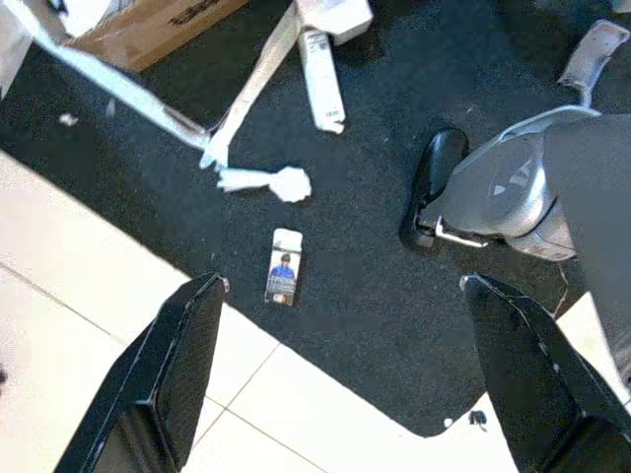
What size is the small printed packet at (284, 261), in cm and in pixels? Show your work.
Actual size: about 12.1 cm
Edges: (278, 302), (289, 230)
Size in pixels = sqrt((289 - 278)^2 + (302 - 230)^2) = 73 px
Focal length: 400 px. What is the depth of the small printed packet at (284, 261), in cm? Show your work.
Depth = focal length * actual size / size in pixels = 400 * 12.1 / 73 = 66.3 cm
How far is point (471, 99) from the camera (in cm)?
60.1
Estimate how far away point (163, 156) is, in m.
0.617
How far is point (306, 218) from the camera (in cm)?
64.1
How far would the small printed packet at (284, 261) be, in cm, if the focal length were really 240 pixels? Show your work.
Depth = focal length * actual size / size in pixels = 240 * 12.1 / 73 = 39.8 cm
